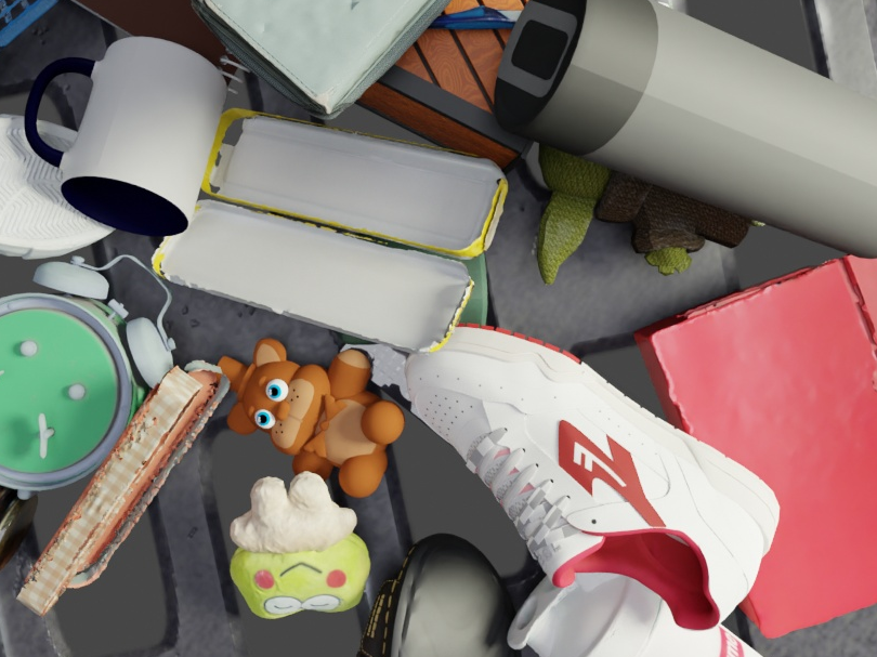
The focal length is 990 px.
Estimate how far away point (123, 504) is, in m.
0.603
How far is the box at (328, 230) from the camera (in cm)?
60.7
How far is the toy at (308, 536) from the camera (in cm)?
63.8
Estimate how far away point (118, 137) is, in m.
0.570
